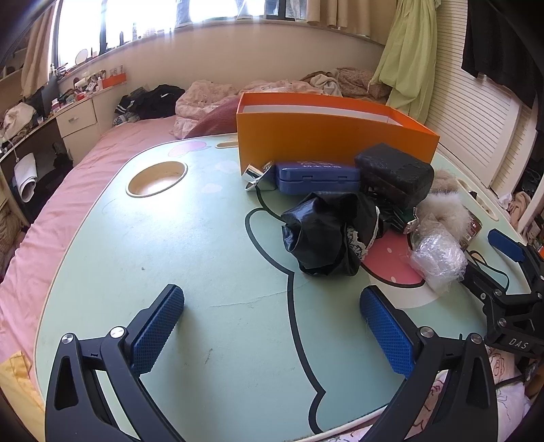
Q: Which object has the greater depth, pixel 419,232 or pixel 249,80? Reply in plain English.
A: My answer is pixel 249,80.
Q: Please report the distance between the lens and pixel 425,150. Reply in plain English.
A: Around 196 millimetres.
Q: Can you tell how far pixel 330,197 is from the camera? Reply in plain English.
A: Somewhere near 115 millimetres.
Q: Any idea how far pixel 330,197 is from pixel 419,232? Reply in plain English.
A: Best guess: 103 millimetres.
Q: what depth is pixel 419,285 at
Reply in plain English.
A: Estimated at 129 millimetres.
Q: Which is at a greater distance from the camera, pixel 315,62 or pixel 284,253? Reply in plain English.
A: I think pixel 315,62.
